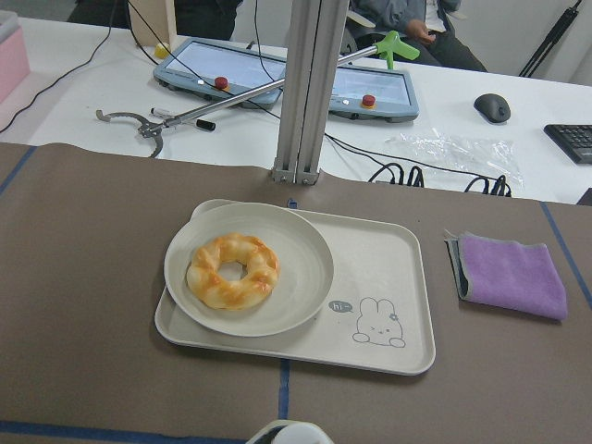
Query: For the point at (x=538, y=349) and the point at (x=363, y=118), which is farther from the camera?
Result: the point at (x=363, y=118)
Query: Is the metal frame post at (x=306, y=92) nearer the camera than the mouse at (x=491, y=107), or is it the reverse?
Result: the metal frame post
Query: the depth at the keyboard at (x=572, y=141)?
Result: approx. 0.964m
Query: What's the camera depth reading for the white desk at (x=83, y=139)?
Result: approx. 0.800m
